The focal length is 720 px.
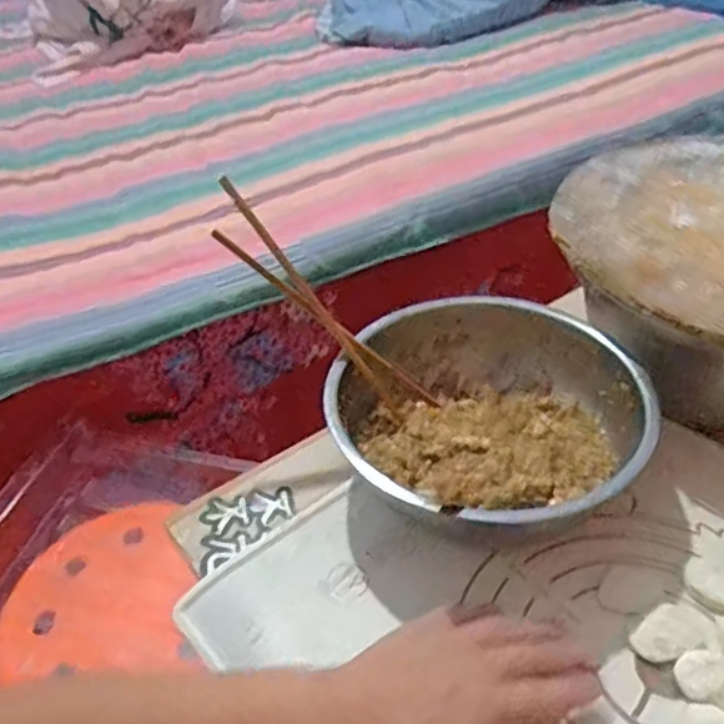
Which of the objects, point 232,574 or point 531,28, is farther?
point 531,28

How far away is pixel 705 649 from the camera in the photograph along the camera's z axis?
0.439 meters

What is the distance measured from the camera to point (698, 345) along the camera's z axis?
49.3 cm

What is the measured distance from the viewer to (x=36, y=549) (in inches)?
32.20

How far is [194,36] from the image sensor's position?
5.281 ft

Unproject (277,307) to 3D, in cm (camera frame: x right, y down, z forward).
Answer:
(-11.1, -7.1, 94.1)

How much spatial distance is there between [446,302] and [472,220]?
1.568ft

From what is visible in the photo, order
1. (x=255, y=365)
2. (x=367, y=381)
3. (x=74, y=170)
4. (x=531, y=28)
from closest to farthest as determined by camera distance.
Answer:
(x=367, y=381) < (x=255, y=365) < (x=74, y=170) < (x=531, y=28)

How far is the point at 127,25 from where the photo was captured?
143.7cm

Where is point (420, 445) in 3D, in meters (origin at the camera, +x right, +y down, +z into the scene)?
(0.043, 0.062, 0.540)

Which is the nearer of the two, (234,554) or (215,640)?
(215,640)

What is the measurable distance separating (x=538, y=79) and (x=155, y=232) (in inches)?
31.51

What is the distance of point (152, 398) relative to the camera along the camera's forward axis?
2.946ft

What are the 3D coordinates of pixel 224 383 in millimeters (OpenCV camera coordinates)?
(-184, 29, 952)

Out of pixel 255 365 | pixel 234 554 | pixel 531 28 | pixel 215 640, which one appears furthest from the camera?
pixel 531 28

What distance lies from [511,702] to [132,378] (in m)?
0.626

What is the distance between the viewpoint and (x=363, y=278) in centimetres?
100.3

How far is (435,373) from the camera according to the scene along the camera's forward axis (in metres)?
0.628

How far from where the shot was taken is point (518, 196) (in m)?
1.078

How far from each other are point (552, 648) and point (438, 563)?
98 mm

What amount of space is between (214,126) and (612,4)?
1.014 m

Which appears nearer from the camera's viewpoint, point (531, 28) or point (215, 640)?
point (215, 640)

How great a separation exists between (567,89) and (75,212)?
872mm
